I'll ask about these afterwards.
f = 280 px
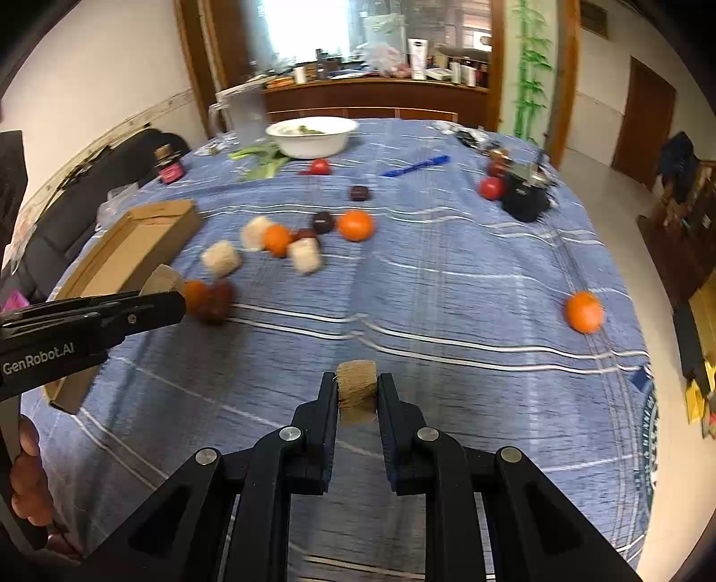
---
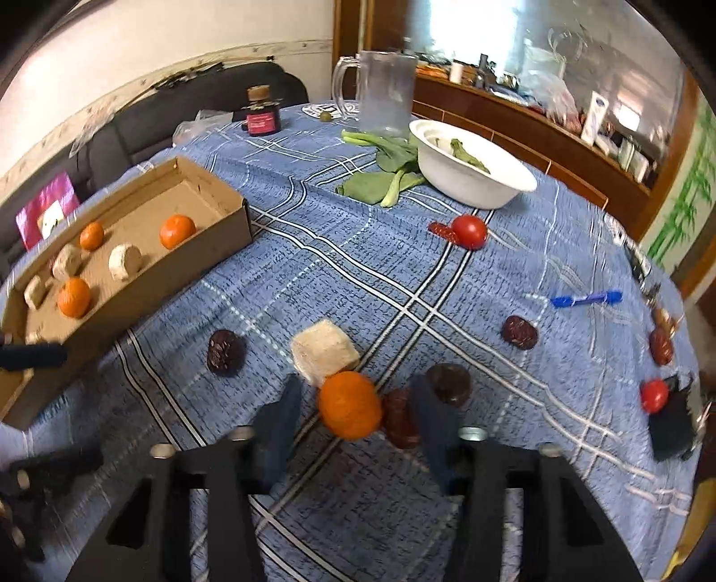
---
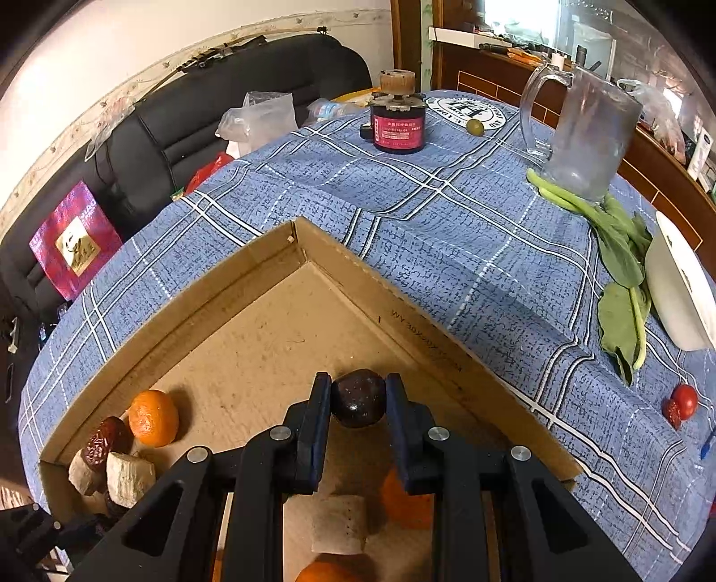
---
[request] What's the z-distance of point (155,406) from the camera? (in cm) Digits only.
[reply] 11.2
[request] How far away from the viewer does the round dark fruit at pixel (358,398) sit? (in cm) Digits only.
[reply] 11.2
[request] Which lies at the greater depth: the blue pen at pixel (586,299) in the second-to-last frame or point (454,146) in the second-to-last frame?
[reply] point (454,146) in the second-to-last frame
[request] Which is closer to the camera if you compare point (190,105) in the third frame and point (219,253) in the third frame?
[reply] point (219,253) in the third frame
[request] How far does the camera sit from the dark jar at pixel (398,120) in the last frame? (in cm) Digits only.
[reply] 21.9
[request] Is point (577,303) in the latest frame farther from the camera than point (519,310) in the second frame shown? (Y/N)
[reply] N
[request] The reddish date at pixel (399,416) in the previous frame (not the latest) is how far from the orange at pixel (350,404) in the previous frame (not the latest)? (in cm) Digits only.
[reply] 2.5
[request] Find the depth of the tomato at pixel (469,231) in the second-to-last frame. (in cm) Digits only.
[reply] 20.5
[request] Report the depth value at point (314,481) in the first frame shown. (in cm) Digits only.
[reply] 6.2
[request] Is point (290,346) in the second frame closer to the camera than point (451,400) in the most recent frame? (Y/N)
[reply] N
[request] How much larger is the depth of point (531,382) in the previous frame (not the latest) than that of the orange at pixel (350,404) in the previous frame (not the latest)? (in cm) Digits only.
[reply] 3.4
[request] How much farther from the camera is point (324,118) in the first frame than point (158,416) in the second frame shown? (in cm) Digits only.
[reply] 30.9
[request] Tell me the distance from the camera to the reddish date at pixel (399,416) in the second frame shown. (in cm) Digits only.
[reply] 11.8
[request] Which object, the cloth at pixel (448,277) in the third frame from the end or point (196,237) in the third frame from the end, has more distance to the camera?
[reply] point (196,237) in the third frame from the end
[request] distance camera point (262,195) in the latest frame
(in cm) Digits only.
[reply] 21.4
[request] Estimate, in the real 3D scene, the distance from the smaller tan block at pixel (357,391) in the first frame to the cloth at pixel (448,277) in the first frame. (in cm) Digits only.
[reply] 15.2
